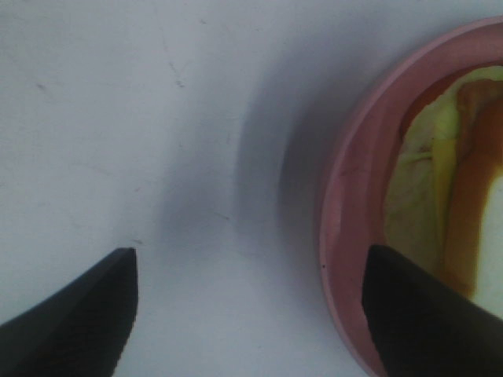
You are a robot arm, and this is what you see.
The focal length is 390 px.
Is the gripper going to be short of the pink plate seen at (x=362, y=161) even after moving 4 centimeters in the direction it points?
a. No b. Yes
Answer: b.
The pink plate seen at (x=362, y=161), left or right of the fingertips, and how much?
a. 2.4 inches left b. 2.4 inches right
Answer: b.
